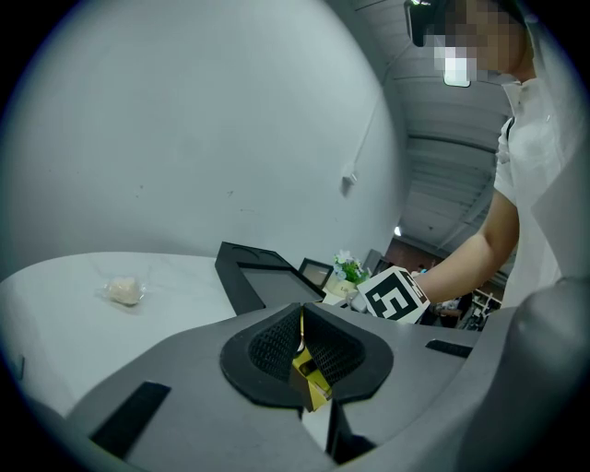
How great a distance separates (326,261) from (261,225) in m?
0.558

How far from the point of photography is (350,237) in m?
1.026

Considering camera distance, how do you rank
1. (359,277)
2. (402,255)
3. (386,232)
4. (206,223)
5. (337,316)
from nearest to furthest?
(337,316), (206,223), (359,277), (386,232), (402,255)

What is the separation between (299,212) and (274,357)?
567 mm

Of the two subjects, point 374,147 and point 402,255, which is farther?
point 402,255

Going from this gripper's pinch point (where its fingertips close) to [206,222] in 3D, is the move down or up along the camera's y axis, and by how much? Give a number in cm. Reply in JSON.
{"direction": "up", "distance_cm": 9.4}

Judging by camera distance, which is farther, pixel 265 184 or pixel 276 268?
pixel 265 184

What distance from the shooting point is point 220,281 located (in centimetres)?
32.4

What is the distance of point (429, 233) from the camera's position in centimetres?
333.9

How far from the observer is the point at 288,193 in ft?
1.763

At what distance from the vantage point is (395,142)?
1.044 meters

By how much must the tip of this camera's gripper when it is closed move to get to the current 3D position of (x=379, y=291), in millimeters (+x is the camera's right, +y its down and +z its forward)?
(97, 19, 50)

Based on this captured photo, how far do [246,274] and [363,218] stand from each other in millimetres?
1028

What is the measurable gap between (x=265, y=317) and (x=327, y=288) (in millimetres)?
568

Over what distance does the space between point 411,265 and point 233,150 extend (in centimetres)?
548.7

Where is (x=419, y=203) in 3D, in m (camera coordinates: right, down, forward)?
(2.723, -0.736, 2.512)

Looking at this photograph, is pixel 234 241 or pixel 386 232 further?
pixel 386 232

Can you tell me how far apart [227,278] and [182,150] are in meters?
0.353

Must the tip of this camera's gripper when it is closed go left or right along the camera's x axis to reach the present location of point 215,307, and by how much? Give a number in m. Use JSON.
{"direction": "left", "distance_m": 0.174}

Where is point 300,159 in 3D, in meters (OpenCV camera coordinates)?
(0.007, -0.305, 0.512)

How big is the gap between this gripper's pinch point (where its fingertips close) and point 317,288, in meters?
0.278

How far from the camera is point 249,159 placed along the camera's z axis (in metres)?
0.396

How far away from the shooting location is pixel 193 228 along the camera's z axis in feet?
1.175

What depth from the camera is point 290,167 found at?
501 mm

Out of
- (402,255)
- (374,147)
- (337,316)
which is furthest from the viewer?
(402,255)

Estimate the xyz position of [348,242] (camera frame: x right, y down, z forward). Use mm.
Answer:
(389, 53, 1039)

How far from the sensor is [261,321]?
0.250 ft
